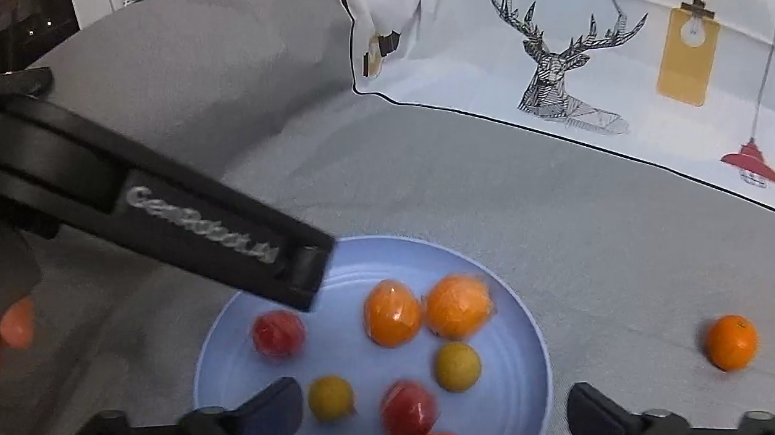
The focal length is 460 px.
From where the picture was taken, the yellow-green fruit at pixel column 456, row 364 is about 25.1 cm away.
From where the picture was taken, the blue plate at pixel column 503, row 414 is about 24.3 cm away.
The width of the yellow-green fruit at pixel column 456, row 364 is 2.6 cm.
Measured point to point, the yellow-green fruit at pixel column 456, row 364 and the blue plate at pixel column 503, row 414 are 3.8 cm apart.
